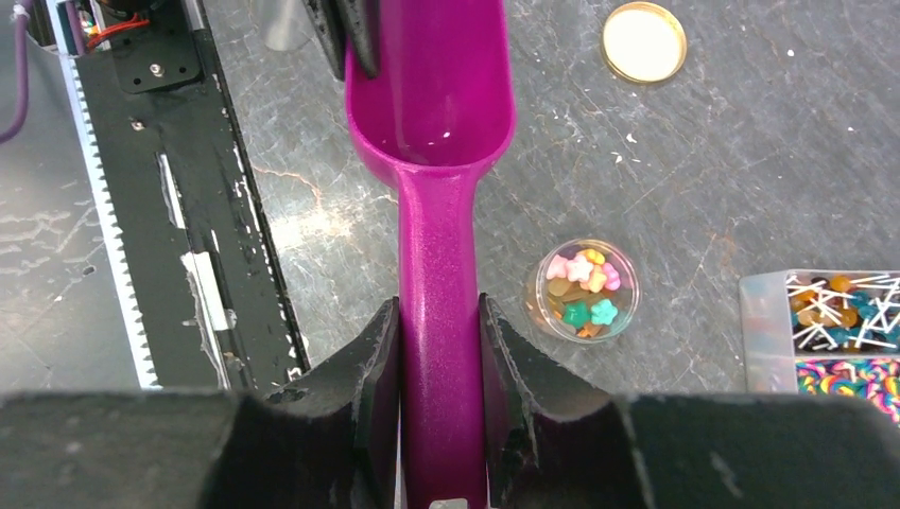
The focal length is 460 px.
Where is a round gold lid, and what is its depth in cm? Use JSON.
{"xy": [645, 41], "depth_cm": 45.7}
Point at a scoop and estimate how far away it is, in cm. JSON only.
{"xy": [432, 111], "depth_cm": 17.6}
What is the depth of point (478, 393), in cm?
12.2
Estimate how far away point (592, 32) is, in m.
0.458
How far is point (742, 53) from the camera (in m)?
0.467
